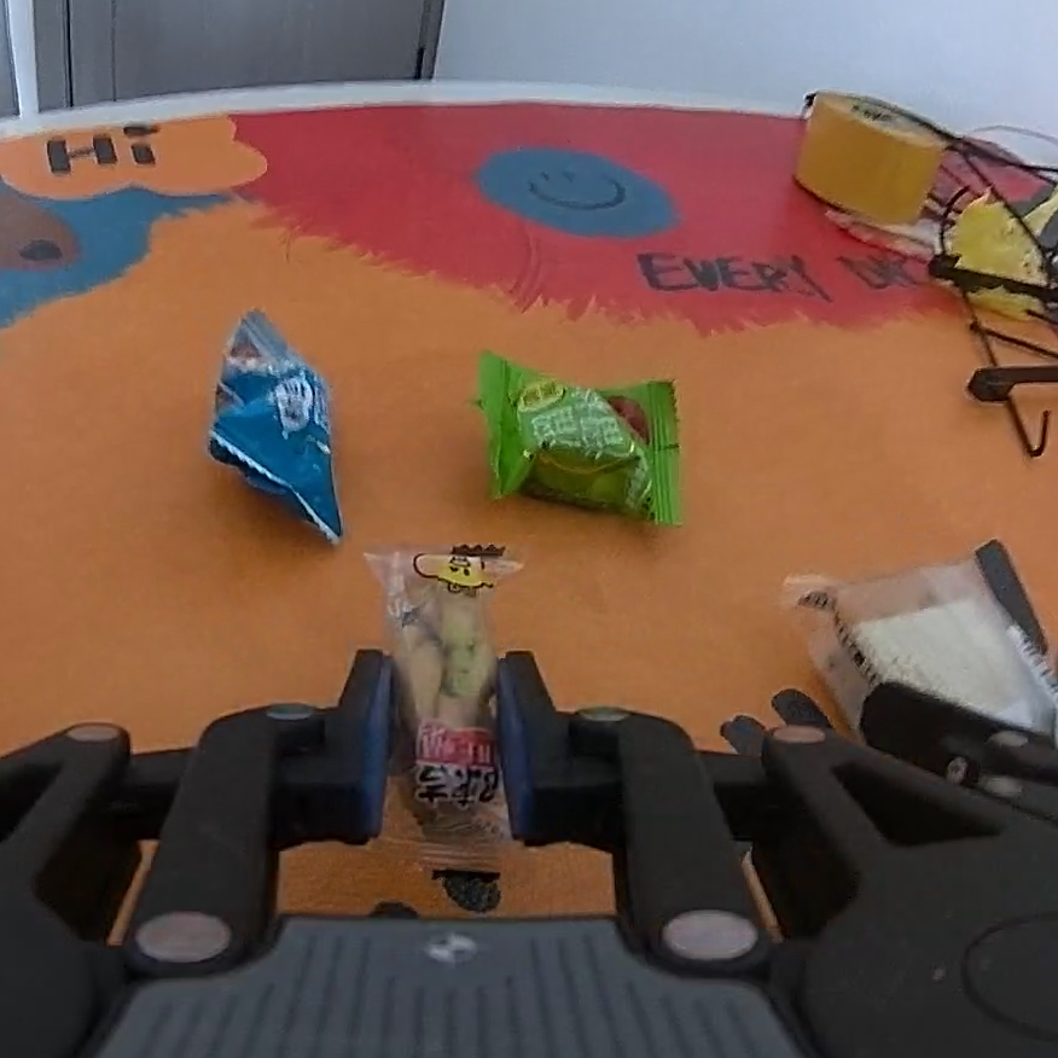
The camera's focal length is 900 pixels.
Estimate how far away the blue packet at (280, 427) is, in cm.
22.3
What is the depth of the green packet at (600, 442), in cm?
25.2
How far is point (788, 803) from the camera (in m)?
0.09
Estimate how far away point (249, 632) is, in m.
0.21
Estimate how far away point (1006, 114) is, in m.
0.69
